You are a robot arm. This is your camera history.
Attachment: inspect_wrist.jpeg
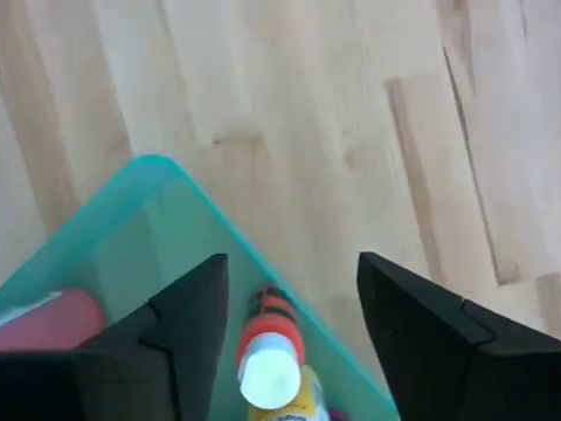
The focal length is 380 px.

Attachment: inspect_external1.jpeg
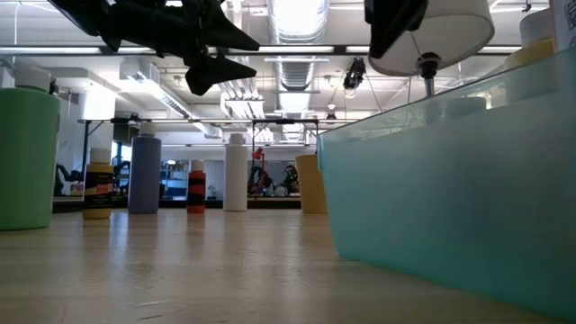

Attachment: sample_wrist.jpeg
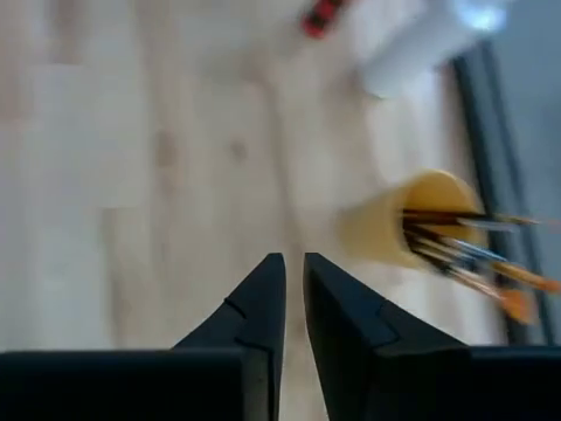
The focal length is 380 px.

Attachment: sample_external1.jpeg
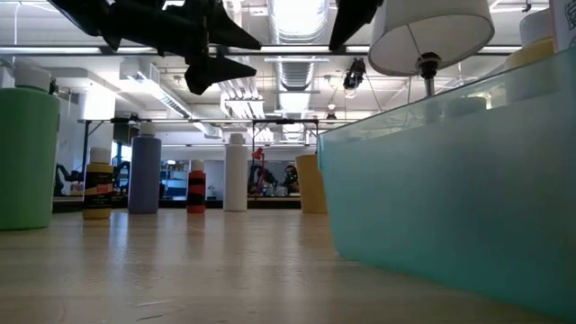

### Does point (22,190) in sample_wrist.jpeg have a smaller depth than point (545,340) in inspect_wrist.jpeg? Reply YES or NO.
NO

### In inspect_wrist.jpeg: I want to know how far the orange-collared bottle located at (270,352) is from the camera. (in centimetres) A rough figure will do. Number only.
16

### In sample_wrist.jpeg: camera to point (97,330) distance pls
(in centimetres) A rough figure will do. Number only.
30

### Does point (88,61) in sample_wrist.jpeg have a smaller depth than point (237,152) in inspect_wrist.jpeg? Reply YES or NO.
NO

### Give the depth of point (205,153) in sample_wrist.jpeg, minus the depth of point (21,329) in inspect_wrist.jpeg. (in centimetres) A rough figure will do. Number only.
16

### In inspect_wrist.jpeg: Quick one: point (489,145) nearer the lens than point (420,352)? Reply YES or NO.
NO

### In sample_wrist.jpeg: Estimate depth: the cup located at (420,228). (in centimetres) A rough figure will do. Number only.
33

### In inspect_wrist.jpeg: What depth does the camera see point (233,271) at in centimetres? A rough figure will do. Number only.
26

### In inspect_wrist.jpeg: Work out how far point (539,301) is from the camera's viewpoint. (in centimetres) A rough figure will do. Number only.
27

